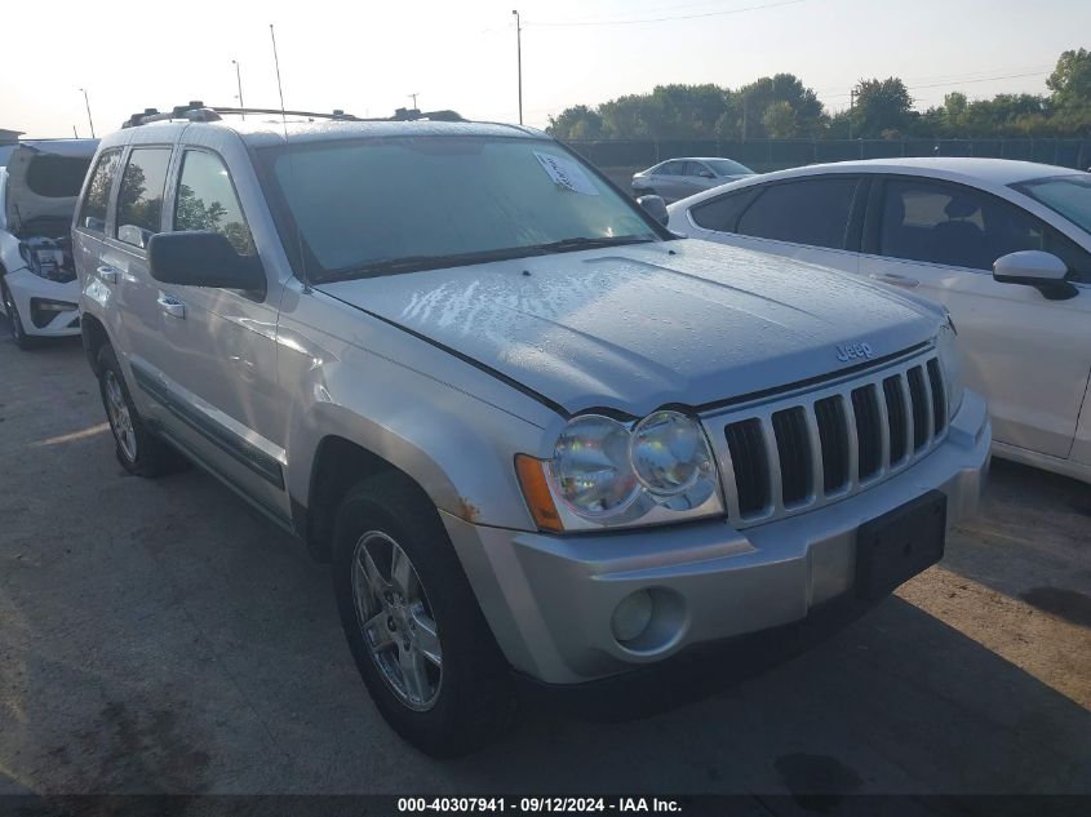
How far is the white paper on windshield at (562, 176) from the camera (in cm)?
402.3
